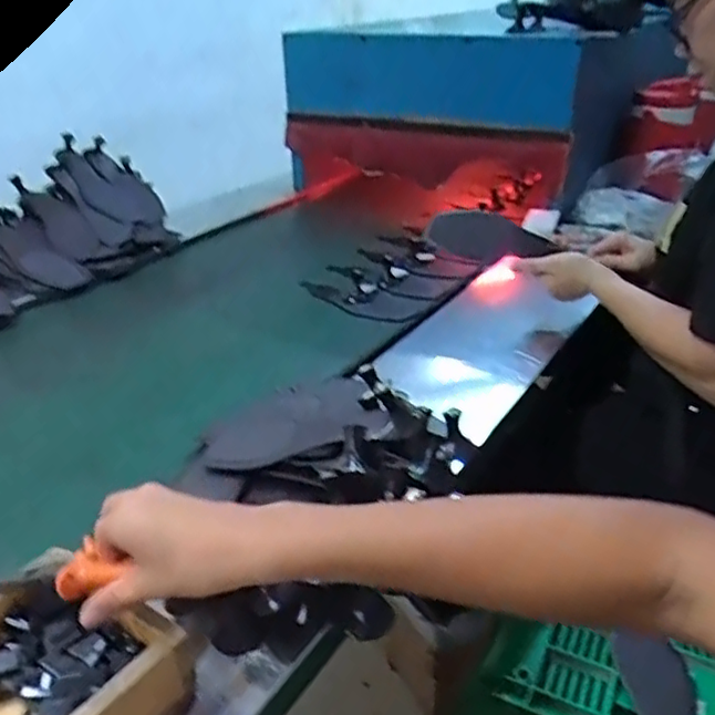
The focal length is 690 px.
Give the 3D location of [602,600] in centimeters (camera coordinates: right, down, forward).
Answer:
(13.1, 12.9, 36.7)

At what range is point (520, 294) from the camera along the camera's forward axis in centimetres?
104.7

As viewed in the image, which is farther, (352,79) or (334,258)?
(352,79)

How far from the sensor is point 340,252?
4.422 ft

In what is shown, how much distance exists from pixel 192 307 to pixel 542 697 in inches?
29.56

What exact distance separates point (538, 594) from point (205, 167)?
196.3cm

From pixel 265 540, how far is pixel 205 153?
1894 mm

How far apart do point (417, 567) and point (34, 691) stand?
0.918 feet

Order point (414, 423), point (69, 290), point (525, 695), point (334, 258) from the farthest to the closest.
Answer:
1. point (334, 258)
2. point (69, 290)
3. point (525, 695)
4. point (414, 423)

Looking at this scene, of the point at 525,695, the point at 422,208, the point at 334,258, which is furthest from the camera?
the point at 422,208

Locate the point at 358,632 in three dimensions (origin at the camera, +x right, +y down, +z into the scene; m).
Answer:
(0.000, 0.216, 0.542)

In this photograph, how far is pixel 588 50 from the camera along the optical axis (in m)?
1.31

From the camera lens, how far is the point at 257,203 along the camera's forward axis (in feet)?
5.73

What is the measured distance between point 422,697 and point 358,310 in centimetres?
75.1

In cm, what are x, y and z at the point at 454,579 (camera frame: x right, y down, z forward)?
(5.4, 12.4, 38.6)

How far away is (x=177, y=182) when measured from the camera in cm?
212.6

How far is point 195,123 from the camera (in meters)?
2.10

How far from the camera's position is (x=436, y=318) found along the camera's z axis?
110.1cm

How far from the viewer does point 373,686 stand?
1311 millimetres

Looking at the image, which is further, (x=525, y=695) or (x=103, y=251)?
(x=103, y=251)

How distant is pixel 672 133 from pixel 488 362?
1.12 metres

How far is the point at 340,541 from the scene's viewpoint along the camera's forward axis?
0.40 meters
